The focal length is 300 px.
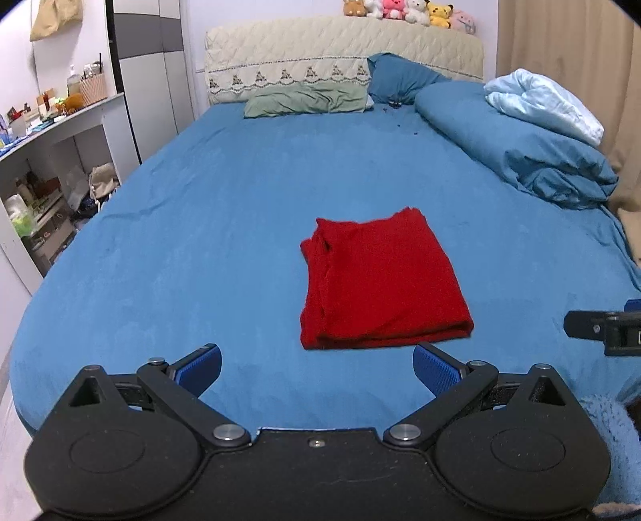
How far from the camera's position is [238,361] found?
13.84 inches

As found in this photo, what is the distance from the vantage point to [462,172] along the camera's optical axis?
2.569 ft

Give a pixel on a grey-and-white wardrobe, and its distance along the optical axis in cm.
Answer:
[148,60], 108.8 cm

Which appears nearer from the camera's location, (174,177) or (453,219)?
(453,219)

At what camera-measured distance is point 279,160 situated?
0.856 metres

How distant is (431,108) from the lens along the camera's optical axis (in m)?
1.110

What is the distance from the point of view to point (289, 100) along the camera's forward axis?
1348mm

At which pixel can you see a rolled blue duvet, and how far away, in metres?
(517, 148), 0.658 metres

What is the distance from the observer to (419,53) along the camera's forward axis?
4.710 ft

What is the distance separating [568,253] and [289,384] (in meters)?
0.642

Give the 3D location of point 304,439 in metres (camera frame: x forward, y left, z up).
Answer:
(0.060, 0.003, -0.036)

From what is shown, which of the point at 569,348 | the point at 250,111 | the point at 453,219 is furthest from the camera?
the point at 250,111

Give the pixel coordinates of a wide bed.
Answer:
[240,200]

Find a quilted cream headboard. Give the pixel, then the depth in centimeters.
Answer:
[341,52], 146.9 centimeters

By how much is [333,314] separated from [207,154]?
2.804 feet

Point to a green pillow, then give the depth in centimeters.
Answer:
(308, 100), 134.5 centimeters

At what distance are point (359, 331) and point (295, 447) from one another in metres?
0.299

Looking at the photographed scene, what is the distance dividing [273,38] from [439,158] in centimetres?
142.4

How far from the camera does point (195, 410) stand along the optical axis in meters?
0.068

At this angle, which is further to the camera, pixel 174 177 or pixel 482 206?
pixel 174 177

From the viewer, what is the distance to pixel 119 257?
0.528 meters

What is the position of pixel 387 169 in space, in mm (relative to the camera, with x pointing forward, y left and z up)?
(795, -198, 309)
